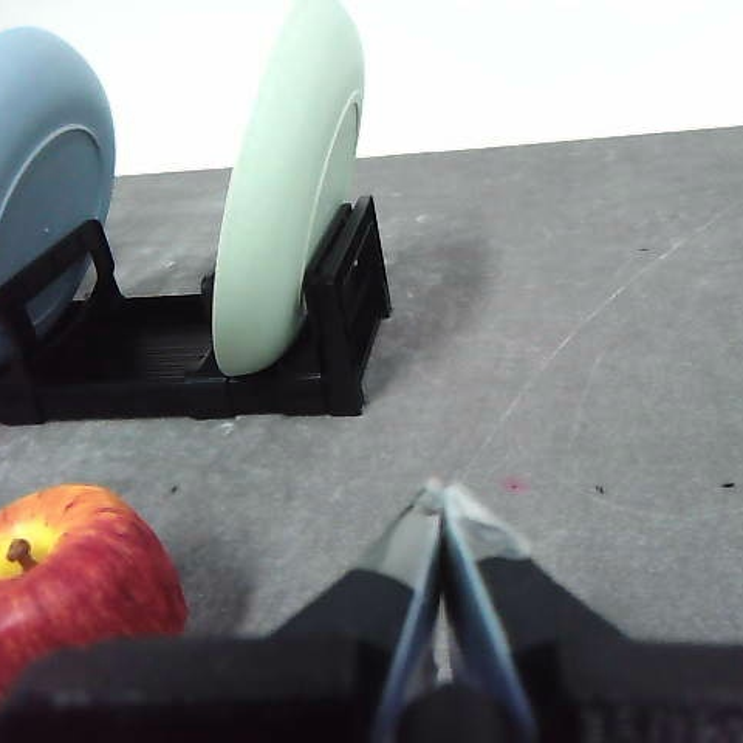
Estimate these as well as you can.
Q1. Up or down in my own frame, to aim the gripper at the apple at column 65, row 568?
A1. The gripper should go down.

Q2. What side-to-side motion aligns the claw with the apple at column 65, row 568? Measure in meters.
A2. Around 0.112 m left.

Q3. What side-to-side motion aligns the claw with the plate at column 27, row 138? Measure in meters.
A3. Around 0.195 m left.

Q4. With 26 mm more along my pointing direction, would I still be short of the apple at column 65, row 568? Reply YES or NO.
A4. YES

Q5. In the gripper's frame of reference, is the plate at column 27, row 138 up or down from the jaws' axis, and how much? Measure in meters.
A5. Move the gripper 0.055 m up.

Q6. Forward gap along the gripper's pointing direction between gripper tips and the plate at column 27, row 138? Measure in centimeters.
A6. 23.1 cm along the approach axis.

